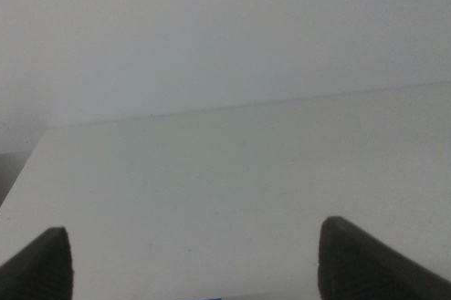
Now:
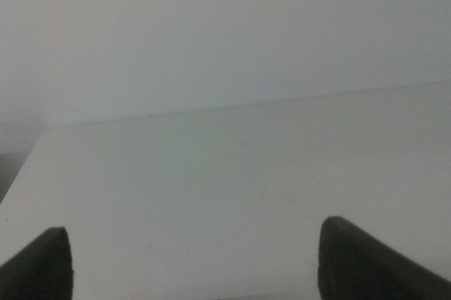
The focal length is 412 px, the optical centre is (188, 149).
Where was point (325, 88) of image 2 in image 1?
[326, 88]
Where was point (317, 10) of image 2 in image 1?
[318, 10]
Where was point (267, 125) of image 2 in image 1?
[268, 125]
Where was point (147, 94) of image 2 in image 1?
[148, 94]
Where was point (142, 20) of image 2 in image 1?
[144, 20]
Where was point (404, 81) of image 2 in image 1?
[406, 81]
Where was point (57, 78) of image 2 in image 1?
[58, 78]
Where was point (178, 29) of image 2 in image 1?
[179, 29]
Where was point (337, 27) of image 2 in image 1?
[338, 27]
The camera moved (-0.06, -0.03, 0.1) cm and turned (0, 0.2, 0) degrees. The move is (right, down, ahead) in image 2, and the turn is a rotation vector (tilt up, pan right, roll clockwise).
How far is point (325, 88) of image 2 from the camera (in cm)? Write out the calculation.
Match in image 1: (326, 88)
Lens distortion: small
With the camera's turn undone = (326, 88) rotated by (0, -0.2, 0) degrees = (324, 88)
Parallax in x = 324 - 325 = -1 px, too small to triangulate
Estimated depth: about 63.4 cm
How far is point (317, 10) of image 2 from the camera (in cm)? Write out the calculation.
Match in image 1: (318, 10)
Lens distortion: small
With the camera's turn undone = (318, 10) rotated by (0, -0.2, 0) degrees = (316, 10)
Parallax in x = 316 - 317 = -1 px, too small to triangulate
Estimated depth: about 57.7 cm
